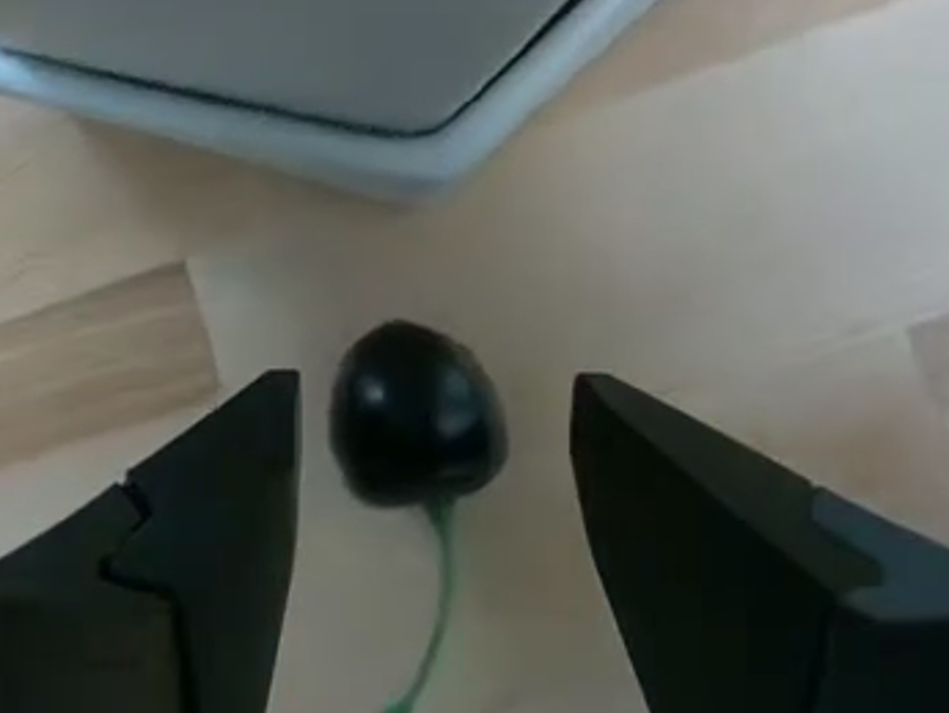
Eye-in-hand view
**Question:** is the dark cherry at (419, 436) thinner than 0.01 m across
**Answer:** No.

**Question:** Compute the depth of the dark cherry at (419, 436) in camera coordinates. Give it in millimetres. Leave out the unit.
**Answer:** 121

